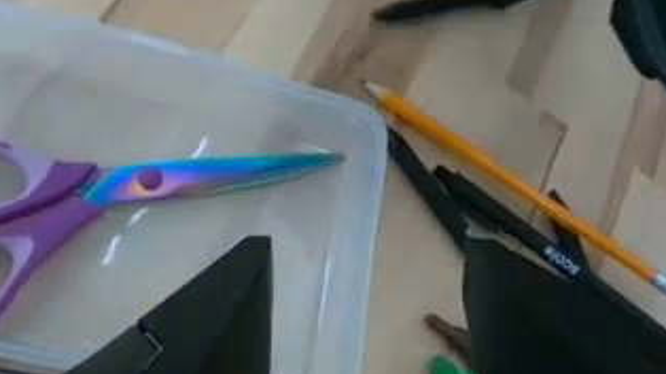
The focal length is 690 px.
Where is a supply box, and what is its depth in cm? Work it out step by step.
Location: (323, 258)
Opposite edges: (35, 368), (105, 25)
Apparent size = √((105 − 35)² + (368 − 25)²) = 350 px
Actual size ≈ 15.2 cm
Distance from the camera = focal length × actual size ÷ apparent size = 690 × 15.2 ÷ 350 = 30.0 cm
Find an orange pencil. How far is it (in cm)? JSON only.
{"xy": [524, 192], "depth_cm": 34.0}
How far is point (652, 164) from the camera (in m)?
0.38
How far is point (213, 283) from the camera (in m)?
0.09
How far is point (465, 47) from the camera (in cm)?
37.3
